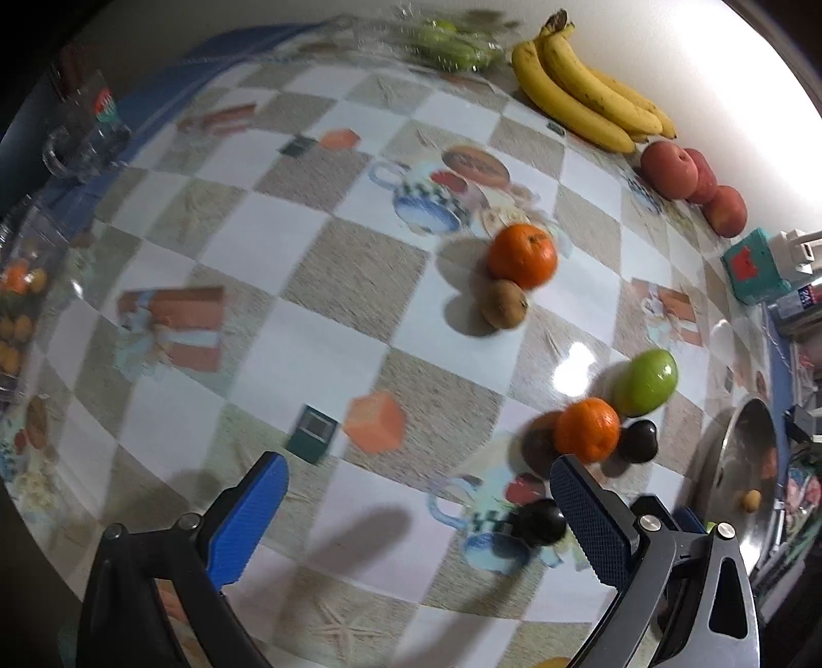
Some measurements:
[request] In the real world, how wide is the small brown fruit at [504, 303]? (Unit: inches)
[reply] Roughly 0.9 inches.
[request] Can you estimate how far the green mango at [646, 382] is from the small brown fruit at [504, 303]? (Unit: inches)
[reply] Straight line: 3.9 inches.
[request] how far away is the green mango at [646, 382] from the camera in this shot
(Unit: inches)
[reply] Looks like 5.8 inches.
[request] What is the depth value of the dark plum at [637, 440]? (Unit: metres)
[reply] 0.152 metres.
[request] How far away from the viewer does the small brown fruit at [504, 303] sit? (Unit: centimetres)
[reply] Close to 15.2 centimetres.
